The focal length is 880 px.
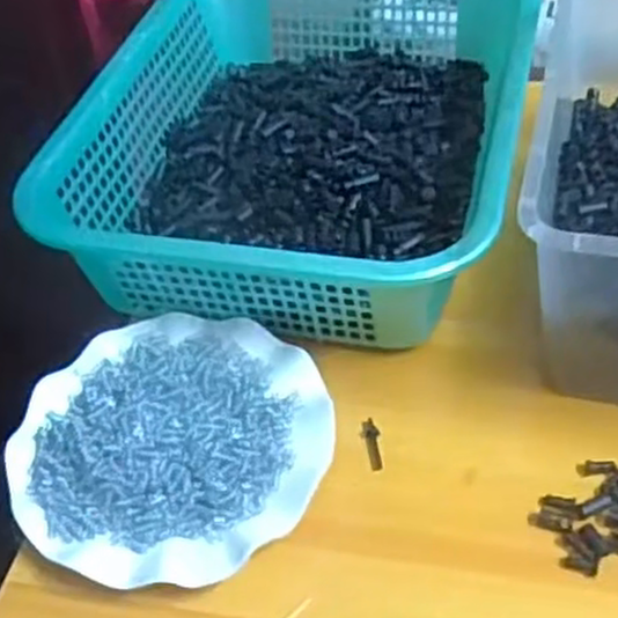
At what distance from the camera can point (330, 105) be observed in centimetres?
69.8

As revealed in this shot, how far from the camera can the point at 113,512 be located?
18.61 inches

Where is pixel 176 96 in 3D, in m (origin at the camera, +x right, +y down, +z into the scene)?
(-0.109, -0.174, 0.724)

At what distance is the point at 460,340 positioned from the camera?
0.561 metres

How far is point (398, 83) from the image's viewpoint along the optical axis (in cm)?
74.0

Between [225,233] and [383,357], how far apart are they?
137 mm

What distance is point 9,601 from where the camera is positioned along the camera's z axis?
461mm

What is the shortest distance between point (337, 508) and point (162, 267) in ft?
0.603

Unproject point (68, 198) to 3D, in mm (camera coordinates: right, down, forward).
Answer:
(-161, -74, 592)

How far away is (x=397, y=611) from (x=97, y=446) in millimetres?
188

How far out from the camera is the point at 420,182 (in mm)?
576

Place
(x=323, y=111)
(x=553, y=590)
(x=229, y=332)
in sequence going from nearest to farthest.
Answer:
(x=553, y=590) → (x=229, y=332) → (x=323, y=111)

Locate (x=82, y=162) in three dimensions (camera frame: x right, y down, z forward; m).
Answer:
(-0.155, -0.100, 0.604)

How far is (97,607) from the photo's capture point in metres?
0.456

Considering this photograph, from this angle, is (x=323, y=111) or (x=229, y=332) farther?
(x=323, y=111)

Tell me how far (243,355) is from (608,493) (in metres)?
0.228

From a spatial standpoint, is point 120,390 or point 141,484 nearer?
point 141,484

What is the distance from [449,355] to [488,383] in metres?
0.032

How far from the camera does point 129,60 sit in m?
0.660

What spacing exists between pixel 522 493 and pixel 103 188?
1.164 ft

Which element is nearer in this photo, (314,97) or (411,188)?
(411,188)

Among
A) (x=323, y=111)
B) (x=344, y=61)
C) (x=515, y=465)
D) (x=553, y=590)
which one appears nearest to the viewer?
(x=553, y=590)

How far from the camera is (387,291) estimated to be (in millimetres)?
510
